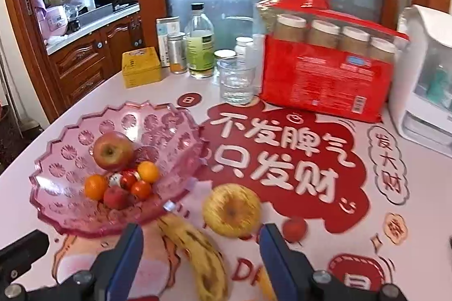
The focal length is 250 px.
[request] To line the red-yellow apple at (113, 151) up horizontally with the yellow apple at (232, 211) in the image, which way should it slide, left or right?
[reply] right
[request] With image rows numbered from the top starting at zero, is the row number of the red-yellow apple at (113, 151) larger than that of the yellow apple at (232, 211)?
[reply] no
